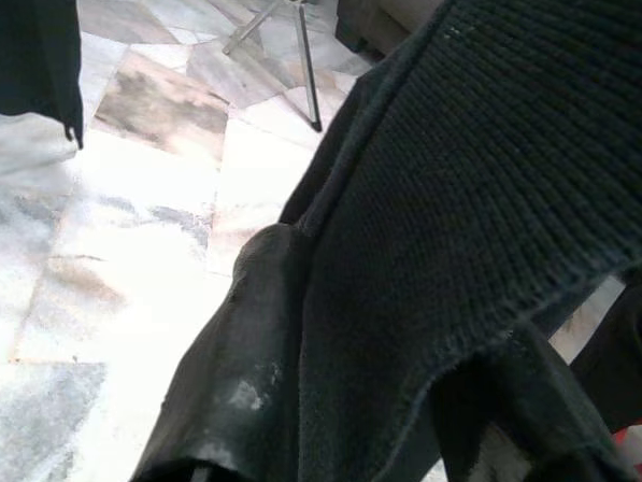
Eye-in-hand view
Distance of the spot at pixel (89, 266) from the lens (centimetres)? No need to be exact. 77 cm
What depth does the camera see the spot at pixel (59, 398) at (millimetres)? 632 mm
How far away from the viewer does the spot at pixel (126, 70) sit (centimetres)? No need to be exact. 113 cm
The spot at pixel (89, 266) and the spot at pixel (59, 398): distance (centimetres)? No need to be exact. 23 cm
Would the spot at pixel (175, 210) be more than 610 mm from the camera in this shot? yep
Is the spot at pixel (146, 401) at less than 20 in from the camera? nope
